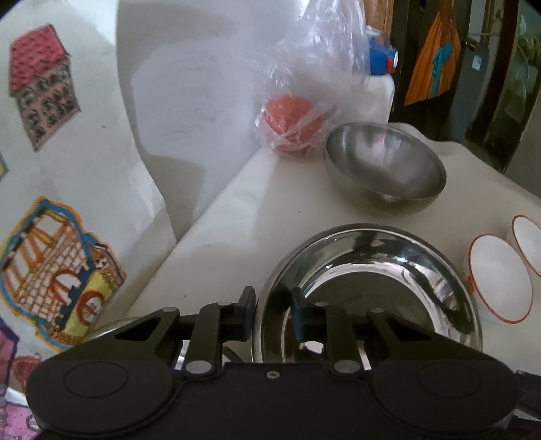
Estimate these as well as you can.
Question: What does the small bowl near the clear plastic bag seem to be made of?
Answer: It seems to be made of shiny metal, probably steel.

Question: Depth estimate for the steel bowl at column 385, row 166, please. Use inches. Tell me briefly.
Answer: 9.8 inches.

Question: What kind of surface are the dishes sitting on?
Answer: They are sitting on a plain, pale, flat surface that looks like a table or counter.

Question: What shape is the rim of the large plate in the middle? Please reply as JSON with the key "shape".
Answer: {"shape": "round"}

